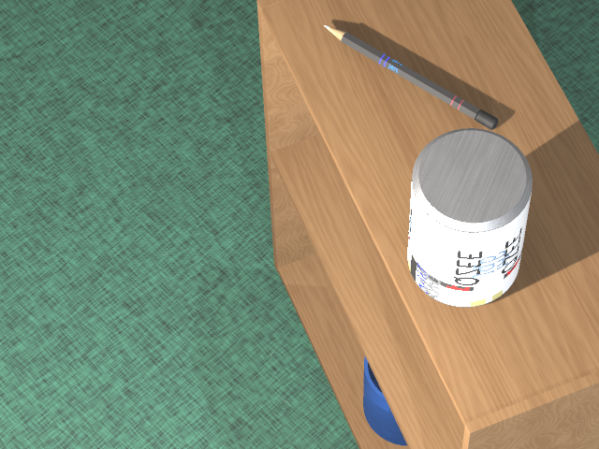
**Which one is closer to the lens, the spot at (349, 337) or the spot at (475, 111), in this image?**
Pretty sure it's the spot at (475, 111).

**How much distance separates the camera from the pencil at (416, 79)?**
Roughly 4.6 ft from the viewpoint.

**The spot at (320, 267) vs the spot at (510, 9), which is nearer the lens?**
Should be the spot at (510, 9).

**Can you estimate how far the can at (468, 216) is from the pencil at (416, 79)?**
~0.6 ft

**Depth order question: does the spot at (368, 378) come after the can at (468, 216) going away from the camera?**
yes

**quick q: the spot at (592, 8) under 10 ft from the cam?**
yes

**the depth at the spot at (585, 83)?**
I'd estimate 6.2 ft.

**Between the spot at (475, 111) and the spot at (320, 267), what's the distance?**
About 1.4 ft, straight-line.

